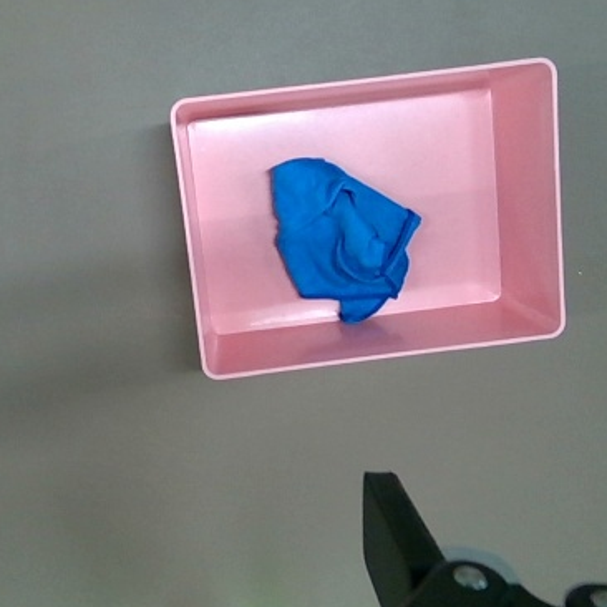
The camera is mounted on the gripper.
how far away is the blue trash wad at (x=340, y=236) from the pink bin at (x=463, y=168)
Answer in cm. 14.0 centimeters
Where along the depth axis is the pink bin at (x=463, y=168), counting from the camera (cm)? 62.9 centimeters
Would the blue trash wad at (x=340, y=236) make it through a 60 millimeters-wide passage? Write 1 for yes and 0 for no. 0
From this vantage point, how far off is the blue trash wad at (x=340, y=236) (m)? 0.621 meters
